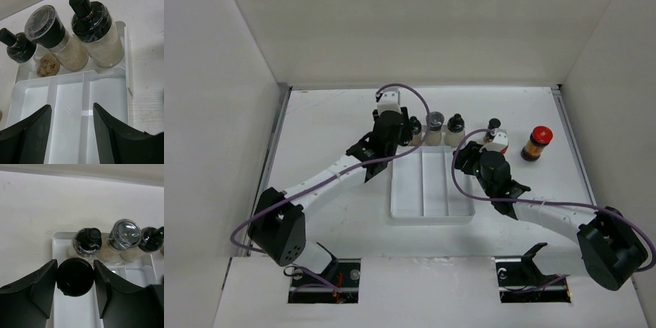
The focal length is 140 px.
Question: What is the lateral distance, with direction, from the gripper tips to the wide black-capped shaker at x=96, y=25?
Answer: The sideways correction needed to align the end effector with the wide black-capped shaker at x=96, y=25 is 3.3 cm right.

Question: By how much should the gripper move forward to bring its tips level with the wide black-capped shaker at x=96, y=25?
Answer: In the gripper's forward direction, the gap from the tips to the wide black-capped shaker at x=96, y=25 measures 11.1 cm.

